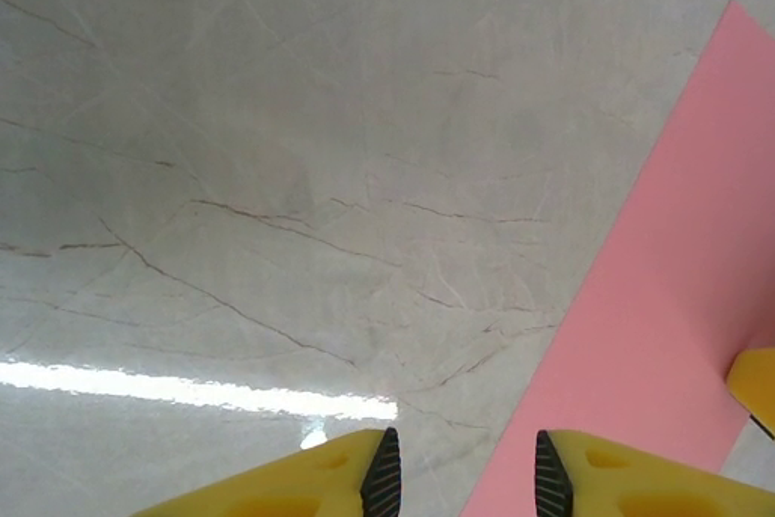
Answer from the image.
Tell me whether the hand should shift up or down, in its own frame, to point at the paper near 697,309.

Down.

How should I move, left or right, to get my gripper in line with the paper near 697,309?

Right.

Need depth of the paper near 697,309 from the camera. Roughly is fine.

0.21 m.

